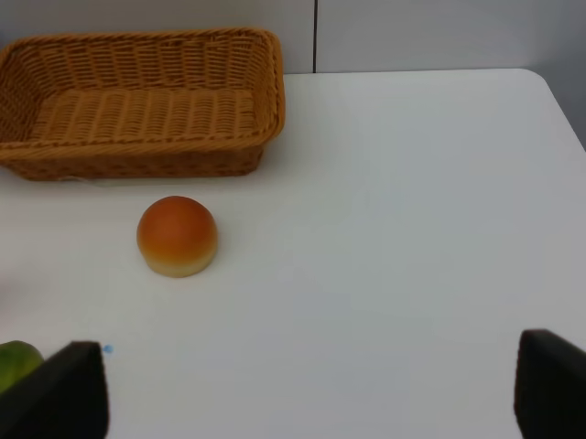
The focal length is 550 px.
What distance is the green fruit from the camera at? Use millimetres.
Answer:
365 millimetres.
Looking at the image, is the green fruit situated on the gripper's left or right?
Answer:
Left.
